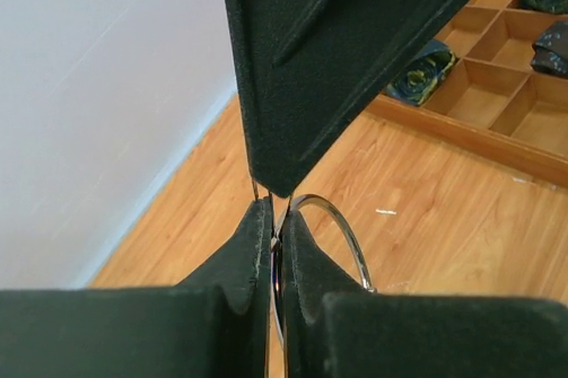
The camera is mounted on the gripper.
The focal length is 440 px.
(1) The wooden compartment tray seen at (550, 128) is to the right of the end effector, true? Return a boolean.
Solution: True
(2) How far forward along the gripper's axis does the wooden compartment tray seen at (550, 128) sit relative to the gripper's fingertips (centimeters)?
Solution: 25.0
